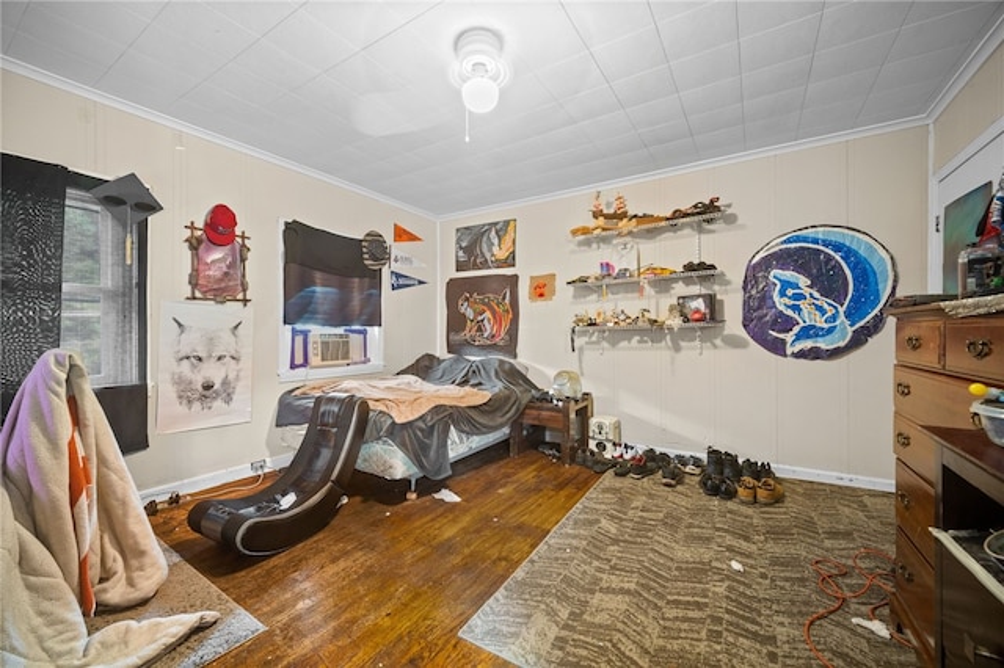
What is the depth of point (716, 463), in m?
3.148
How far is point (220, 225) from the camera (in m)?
3.031
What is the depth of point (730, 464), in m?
3.098
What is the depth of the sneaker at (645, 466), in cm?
327.9
